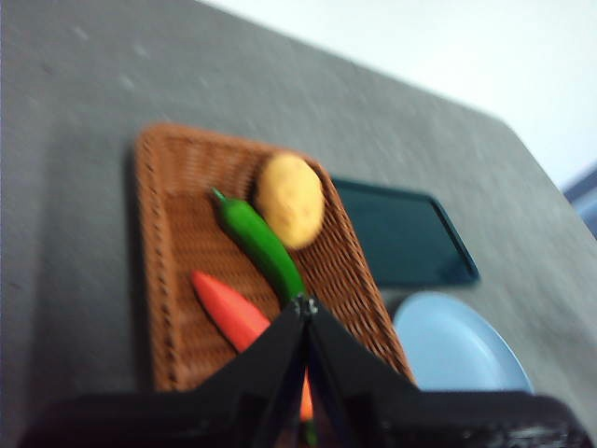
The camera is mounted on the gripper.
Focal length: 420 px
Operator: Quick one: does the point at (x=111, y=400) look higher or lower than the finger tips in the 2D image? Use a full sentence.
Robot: The point at (x=111, y=400) is lower in the 2D image.
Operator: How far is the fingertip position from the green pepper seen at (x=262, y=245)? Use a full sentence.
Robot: Distance from the claw tips to the green pepper seen at (x=262, y=245) is estimated at 252 mm.
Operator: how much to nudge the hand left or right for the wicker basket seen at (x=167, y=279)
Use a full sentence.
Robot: To line the gripper up with the wicker basket seen at (x=167, y=279), it needs to move 91 mm to the left.
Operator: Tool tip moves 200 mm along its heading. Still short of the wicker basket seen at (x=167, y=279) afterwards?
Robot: no
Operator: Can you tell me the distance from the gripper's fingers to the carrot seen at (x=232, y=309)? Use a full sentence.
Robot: Distance from the claw tips to the carrot seen at (x=232, y=309) is estimated at 207 mm.
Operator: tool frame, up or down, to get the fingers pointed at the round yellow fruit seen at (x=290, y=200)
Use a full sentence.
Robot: In the gripper's own frame, the vertical direction toward the round yellow fruit seen at (x=290, y=200) is down.
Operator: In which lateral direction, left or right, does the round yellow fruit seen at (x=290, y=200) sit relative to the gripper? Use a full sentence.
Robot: Compared with the jaws, the round yellow fruit seen at (x=290, y=200) is off to the left.
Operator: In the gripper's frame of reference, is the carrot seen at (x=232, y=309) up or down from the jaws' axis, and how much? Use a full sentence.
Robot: The gripper's vertical error to the carrot seen at (x=232, y=309), expressed in its own frame, is 101 mm down.
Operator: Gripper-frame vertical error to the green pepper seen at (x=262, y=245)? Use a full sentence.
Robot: The up/down move of the end effector in its own frame that lines it up with the green pepper seen at (x=262, y=245) is 77 mm down.
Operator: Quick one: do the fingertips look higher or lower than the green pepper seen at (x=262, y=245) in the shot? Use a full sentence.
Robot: The fingertips are lower in the shot.
